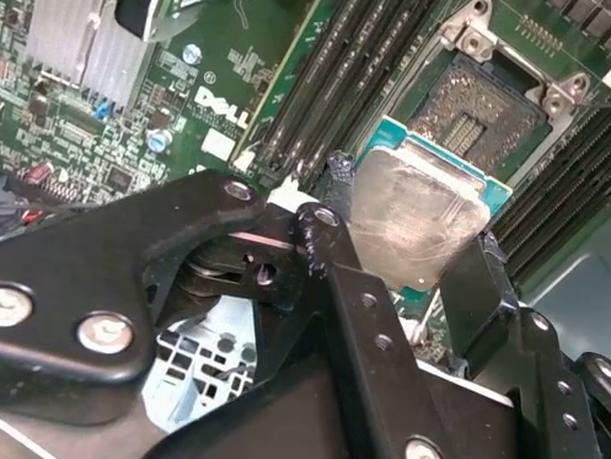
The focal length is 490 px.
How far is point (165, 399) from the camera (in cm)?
27.7
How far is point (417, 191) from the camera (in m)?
0.14
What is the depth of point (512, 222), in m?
0.25
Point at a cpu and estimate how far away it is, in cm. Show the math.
Location: (416, 215)
Endpoints: (353, 178), (462, 245)
Size in the image = √((462 - 353)² + (245 - 178)²) = 128 px
Physical size ≈ 4.0 cm
Depth = focal length × physical size / size in the image = 490 × 4.0 / 128 = 15.3 cm
